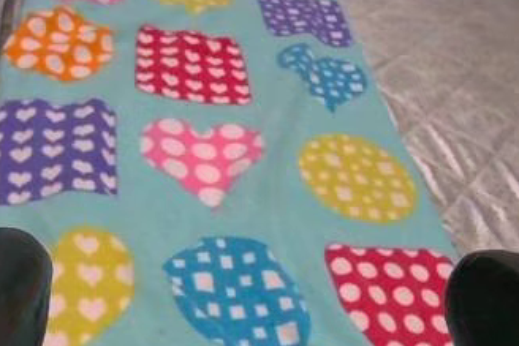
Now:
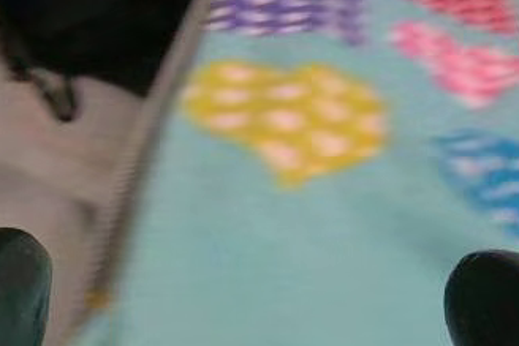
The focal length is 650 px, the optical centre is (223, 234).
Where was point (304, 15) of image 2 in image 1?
[59, 167]
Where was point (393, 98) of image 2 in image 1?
[142, 231]
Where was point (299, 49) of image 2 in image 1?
[59, 213]
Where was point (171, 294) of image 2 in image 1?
out of view
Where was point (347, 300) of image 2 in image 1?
out of view
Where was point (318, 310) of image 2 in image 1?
out of view
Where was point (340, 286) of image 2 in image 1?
out of view
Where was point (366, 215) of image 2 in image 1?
out of view
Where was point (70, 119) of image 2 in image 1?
out of view
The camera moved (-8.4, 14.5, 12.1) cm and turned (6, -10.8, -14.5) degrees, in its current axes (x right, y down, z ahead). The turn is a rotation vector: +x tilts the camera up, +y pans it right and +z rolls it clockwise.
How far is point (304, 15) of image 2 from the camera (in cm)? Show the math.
Same point in image 1: (59, 167)
Lens distortion: small
With the camera's turn undone = (59, 167) rotated by (-6, 10.8, 14.5) degrees = (197, 213)
Shift in y = 213 - 15 = 198 px
Pixels from centre = 213 - 234 = -21 px
Depth = (focal length × move down - pixels from centre × move ahead) / shift = (650 × 14.5 - (-21) × 12.1) / 198 = (9425 - (-254.1)) / 198 = 9679.1 / 198 = 48.9 cm
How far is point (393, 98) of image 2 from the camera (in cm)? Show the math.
Same point in image 1: (142, 231)
Lens distortion: small
With the camera's turn undone = (142, 231) rotated by (-6, 10.8, 14.5) degrees = (258, 294)
Shift in y = 294 - 98 = 196 px
Pixels from centre = 294 - 234 = 60 px
Depth = (focal length × move down - pixels from centre × move ahead) / shift = (650 × 14.5 - 60 × 12.1) / 196 = (9425 - 726) / 196 = 8699 / 196 = 44.4 cm
